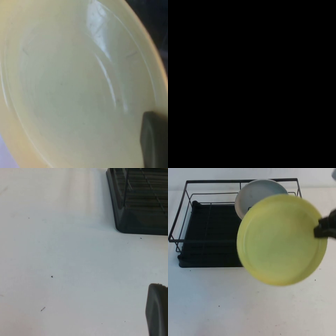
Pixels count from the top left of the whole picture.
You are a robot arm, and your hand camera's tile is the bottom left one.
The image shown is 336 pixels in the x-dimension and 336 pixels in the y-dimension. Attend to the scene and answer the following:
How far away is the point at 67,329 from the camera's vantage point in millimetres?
249

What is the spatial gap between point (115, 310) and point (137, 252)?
11.7cm

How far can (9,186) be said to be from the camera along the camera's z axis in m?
0.51

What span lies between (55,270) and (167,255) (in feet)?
0.58

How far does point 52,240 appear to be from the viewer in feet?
1.21

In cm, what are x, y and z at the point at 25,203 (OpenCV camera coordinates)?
(-12.4, -10.4, 45.8)

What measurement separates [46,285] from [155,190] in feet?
1.01

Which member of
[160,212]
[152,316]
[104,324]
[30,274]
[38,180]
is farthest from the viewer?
[38,180]

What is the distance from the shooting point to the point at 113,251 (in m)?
0.35

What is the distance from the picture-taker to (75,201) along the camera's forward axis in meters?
0.47

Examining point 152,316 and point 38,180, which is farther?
point 38,180

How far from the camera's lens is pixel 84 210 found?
0.44 m

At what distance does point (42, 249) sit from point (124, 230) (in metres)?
0.15

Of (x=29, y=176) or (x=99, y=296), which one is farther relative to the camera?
(x=29, y=176)

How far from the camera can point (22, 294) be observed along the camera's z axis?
0.942 feet

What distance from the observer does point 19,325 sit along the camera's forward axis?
0.838 feet

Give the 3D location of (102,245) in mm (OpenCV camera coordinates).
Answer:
(32, -12, 358)
